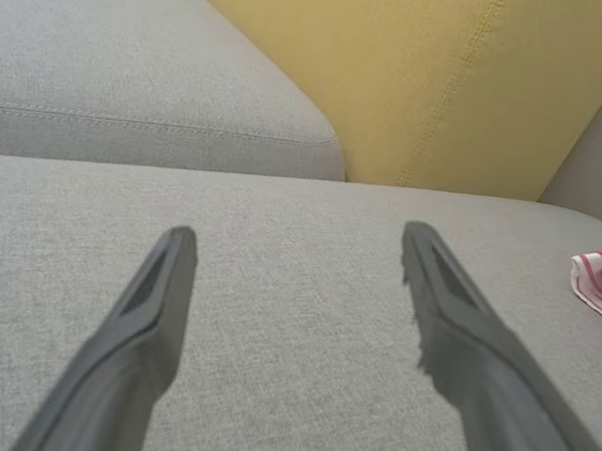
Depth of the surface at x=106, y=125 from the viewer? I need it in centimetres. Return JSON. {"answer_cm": 48}
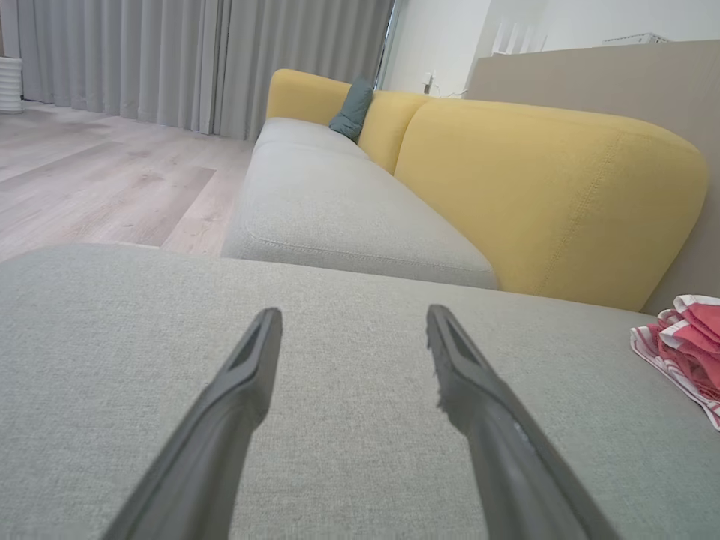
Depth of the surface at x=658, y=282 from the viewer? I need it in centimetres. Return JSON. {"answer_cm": 78}
